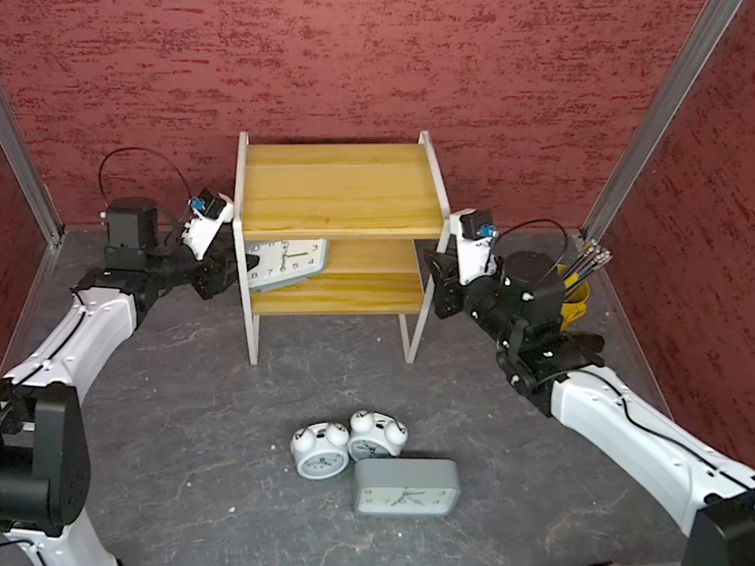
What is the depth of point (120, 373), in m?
1.005
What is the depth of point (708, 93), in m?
0.932
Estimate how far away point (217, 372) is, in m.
1.015
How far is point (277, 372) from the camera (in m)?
1.016
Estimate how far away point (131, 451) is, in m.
0.917
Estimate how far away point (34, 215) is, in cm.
119.9
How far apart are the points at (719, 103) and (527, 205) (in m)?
0.380
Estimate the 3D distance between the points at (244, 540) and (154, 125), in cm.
73.9
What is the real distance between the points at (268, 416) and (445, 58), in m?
0.678
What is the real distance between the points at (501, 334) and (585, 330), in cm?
48.7
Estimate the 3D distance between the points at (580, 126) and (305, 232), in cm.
65.1
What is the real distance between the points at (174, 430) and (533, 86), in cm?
86.4
